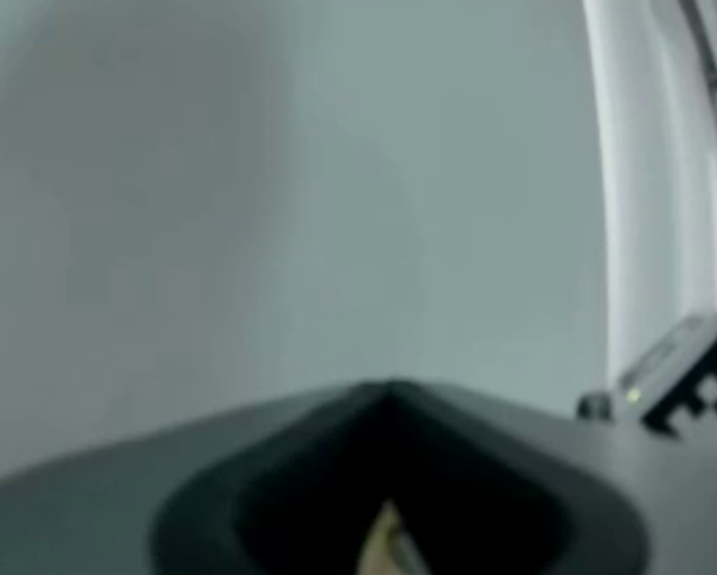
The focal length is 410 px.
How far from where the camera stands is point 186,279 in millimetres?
317

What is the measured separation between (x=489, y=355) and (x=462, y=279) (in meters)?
0.134

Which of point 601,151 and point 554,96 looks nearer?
point 554,96

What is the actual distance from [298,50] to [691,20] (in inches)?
127.45

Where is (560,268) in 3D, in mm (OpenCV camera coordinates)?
(401, -25, 773)

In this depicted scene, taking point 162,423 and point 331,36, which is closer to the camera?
point 162,423

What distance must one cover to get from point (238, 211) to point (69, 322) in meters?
0.157

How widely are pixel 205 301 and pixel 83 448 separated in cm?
14.4

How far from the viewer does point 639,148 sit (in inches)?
38.73

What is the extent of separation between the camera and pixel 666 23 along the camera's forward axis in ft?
5.451

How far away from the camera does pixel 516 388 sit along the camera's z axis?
662mm

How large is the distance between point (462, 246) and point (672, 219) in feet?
2.734

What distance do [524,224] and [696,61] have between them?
3206 millimetres

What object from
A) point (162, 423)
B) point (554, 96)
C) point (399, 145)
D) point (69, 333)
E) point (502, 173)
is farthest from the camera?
point (554, 96)

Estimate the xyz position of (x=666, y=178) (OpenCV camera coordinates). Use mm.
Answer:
(865, -264, 949)

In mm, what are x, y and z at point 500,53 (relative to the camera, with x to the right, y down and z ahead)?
(252, -404, 613)

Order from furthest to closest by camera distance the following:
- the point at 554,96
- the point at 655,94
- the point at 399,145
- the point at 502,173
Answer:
1. the point at 655,94
2. the point at 554,96
3. the point at 502,173
4. the point at 399,145

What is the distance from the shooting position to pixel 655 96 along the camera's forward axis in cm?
93.9

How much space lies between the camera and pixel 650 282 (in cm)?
99.9

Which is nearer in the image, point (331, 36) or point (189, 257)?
point (189, 257)

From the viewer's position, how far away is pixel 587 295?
2.879ft

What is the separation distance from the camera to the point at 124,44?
25.9 centimetres

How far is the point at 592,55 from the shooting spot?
968mm
